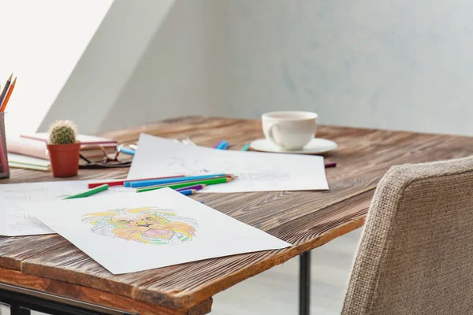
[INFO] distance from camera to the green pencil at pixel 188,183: 1.57 m.
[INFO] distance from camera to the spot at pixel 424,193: 1.23 m.
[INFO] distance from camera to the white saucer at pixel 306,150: 1.87 m.
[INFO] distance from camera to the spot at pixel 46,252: 1.27 m.
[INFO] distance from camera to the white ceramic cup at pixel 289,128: 1.85 m.
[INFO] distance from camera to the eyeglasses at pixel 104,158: 1.82 m.
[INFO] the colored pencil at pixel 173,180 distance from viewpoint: 1.58 m.
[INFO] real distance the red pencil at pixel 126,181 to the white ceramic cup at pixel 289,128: 0.40 m.
